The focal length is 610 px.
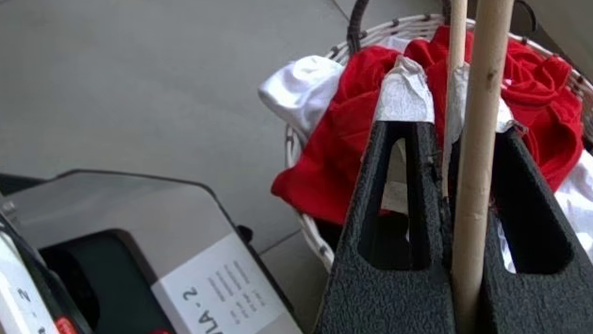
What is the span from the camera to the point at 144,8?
42.46 inches

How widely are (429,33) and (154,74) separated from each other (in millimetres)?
510

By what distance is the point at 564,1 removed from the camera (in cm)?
88.5

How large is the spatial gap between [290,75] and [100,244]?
0.851ft

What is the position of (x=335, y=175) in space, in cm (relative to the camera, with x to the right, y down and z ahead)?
(3.8, 0.6, 58.0)

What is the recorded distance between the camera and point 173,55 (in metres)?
1.042

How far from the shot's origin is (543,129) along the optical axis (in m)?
0.566

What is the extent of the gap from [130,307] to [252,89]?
1.530 feet

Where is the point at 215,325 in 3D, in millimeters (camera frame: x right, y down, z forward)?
(-75, 152, 634)

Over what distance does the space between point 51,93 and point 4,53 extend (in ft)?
0.367

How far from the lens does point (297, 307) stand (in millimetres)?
884

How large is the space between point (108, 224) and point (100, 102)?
389 mm

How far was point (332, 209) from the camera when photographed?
0.583 m

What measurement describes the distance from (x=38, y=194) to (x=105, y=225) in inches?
3.46

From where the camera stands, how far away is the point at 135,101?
3.317 ft

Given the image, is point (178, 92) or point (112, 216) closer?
point (112, 216)

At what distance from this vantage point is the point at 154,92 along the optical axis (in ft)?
3.336

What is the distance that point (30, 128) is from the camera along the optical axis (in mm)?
996

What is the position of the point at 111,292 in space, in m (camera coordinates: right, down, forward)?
(-0.178, 0.121, 0.653)
